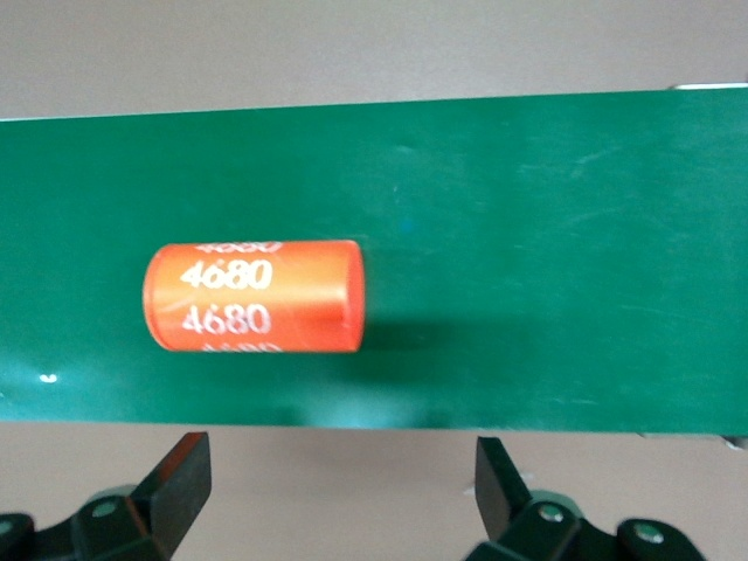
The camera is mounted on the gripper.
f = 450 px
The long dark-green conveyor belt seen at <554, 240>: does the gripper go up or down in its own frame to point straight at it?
To aim directly at the long dark-green conveyor belt seen at <554, 240>, the end effector must shift, in its own frame, up.
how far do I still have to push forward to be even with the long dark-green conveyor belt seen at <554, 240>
The fingertips would come level with the long dark-green conveyor belt seen at <554, 240> after a forward move of 0.043 meters.
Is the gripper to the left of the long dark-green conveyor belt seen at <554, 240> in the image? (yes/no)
Yes
